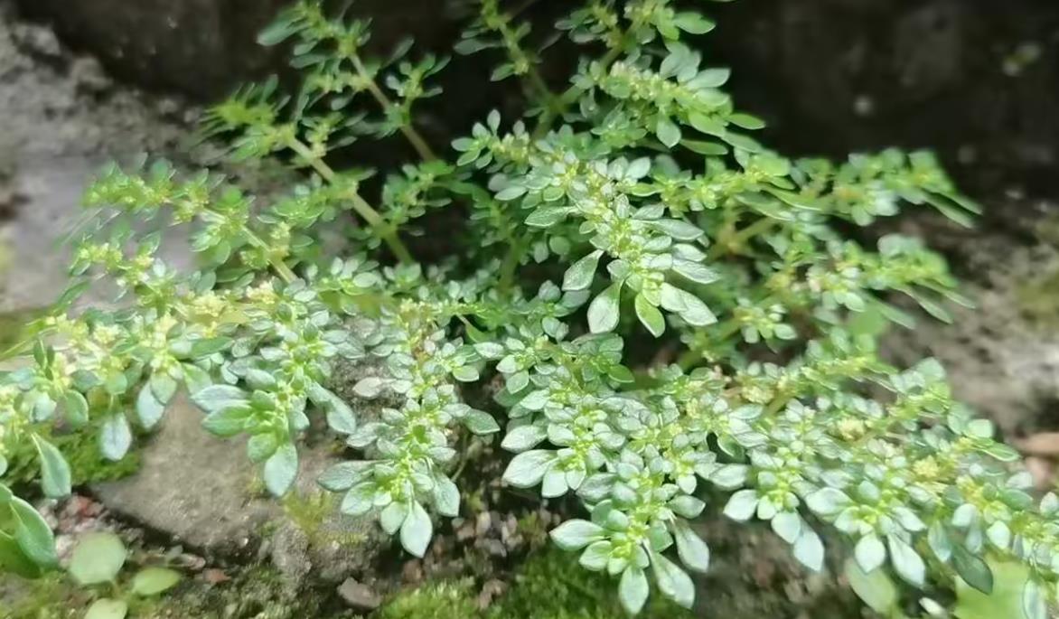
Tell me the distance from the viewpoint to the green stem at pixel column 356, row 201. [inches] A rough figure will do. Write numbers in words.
Eight inches.
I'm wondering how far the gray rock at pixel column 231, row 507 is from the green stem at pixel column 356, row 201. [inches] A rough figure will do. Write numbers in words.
Two inches.
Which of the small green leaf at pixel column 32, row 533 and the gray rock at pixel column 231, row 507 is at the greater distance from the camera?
The gray rock.
